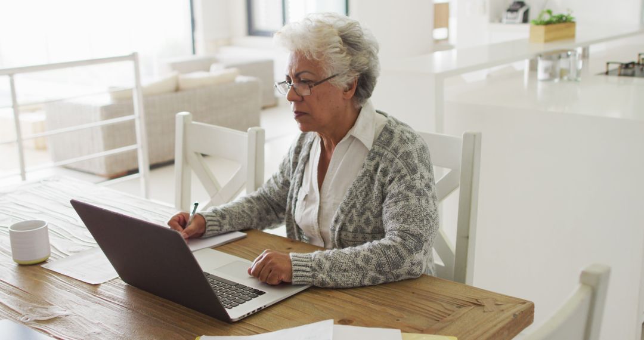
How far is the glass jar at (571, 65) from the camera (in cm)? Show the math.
Endpoints: (570, 49), (570, 80)
True size ≈ 15.4 cm
Size in the image = 80 − 49 = 31 px
Focal length ≈ 670 px
Distance from the camera = focal length × true size / size in the image = 670 × 15.4 / 31 = 332.8 cm
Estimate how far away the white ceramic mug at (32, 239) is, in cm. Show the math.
Endpoints: (29, 220), (29, 265)
True size ≈ 10.1 cm
Size in the image = 265 − 220 = 45 px
Distance from the camera = focal length × true size / size in the image = 670 × 10.1 / 45 = 150.4 cm
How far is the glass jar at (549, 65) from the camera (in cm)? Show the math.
Endpoints: (548, 52), (548, 81)
True size ≈ 14.1 cm
Size in the image = 81 − 52 = 29 px
Distance from the camera = focal length × true size / size in the image = 670 × 14.1 / 29 = 325.8 cm
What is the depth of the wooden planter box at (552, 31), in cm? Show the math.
Endpoints: (529, 34), (575, 31)
True size ≈ 25.4 cm
Size in the image = √((575 − 529)² + (34 − 31)²) = 46 px
Distance from the camera = focal length × true size / size in the image = 670 × 25.4 / 46 = 370.0 cm
